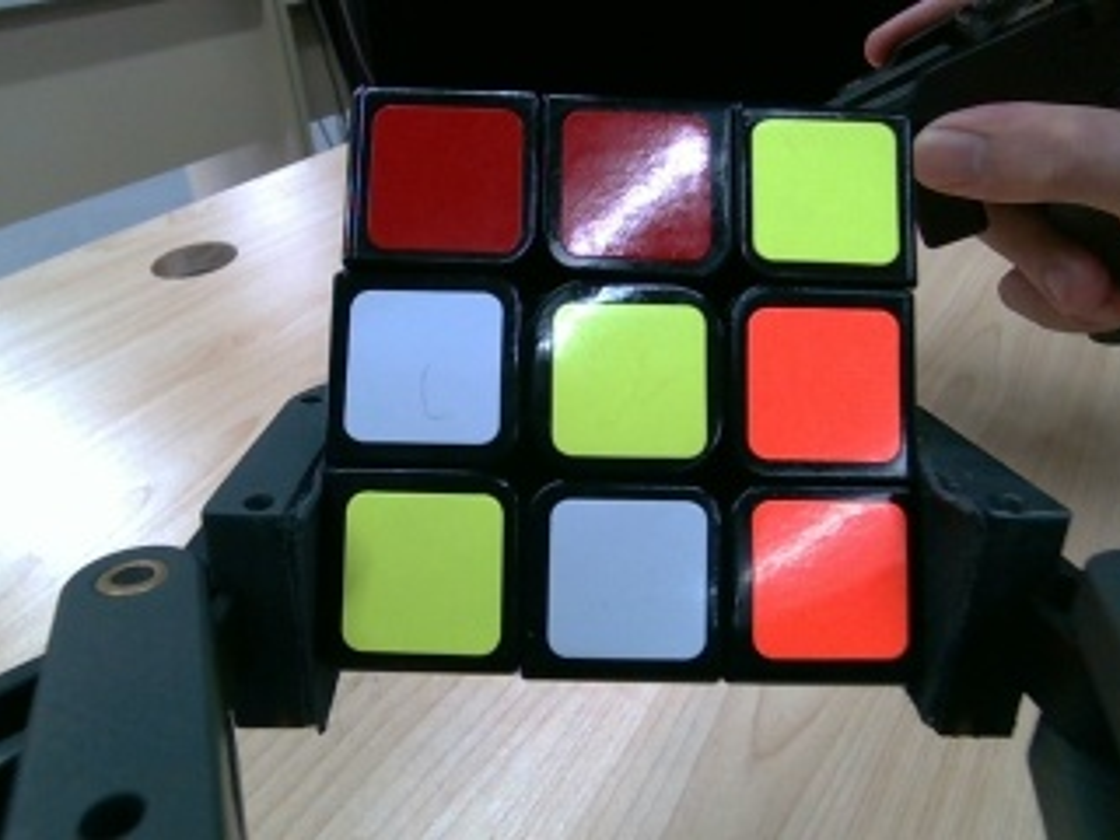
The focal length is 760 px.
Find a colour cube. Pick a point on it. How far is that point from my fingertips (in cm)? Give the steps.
Where the fingertips would meet: pixel (581, 433), depth ≈ 11.2 cm
Colour cube: pixel (621, 477), depth ≈ 8.1 cm
Forward = object depth - fingertip depth = 8.1 - 11.2 = -3.1 cm
Right of the fingertips ≈ 0.2 cm
Down from the fingertips ≈ 0.4 cm
Straight-line distance = √(forward² + right² + down²) = √((-3.1)² + 0.2² + 0.4²) = 3.1 cm
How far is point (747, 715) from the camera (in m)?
0.194
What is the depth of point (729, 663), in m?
0.079
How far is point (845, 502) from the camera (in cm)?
8.1
